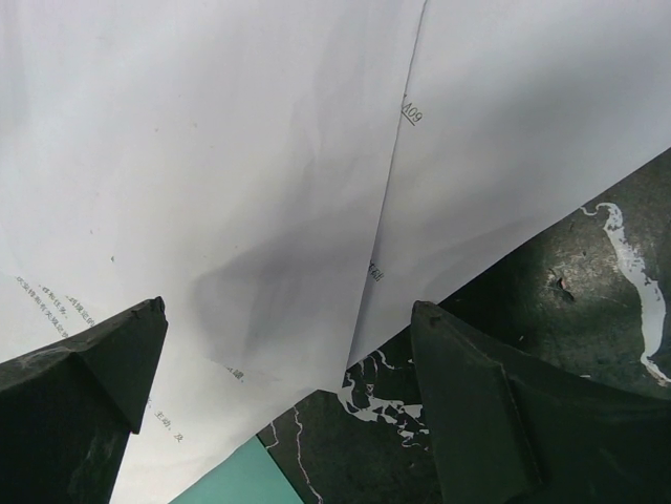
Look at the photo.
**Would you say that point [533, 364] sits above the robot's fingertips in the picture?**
no

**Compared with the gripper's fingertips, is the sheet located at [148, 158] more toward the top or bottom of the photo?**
top

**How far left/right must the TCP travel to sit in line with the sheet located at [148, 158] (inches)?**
2.0 in left

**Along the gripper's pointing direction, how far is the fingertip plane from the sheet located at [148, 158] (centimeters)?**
5.7 cm

